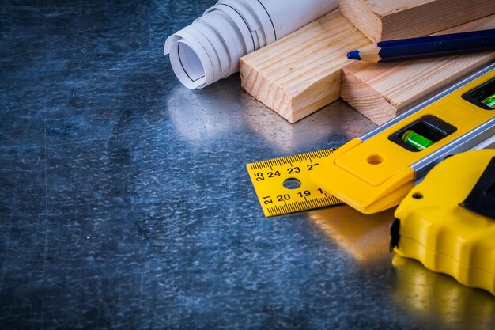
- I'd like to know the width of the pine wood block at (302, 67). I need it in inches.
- 1.9 in.
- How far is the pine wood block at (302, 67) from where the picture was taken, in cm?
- 76.3 cm.
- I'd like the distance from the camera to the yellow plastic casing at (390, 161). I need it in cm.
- 68.0 cm.
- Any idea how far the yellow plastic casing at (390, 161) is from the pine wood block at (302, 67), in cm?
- 11.0 cm.
